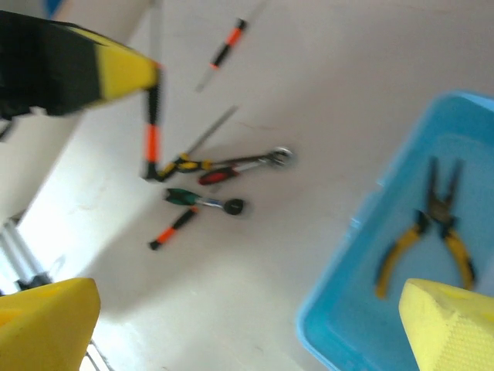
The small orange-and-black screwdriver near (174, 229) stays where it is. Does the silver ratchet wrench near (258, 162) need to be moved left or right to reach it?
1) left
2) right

1

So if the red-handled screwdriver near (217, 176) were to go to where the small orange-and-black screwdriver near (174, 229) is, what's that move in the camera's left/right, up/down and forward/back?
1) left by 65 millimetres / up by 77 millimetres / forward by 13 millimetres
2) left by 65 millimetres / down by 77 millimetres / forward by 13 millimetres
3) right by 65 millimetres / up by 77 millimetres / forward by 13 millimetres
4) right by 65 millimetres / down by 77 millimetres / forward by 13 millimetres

2

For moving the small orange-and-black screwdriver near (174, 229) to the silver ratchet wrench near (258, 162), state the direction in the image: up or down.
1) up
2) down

1

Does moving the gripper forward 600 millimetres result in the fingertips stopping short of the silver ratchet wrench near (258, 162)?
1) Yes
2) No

2

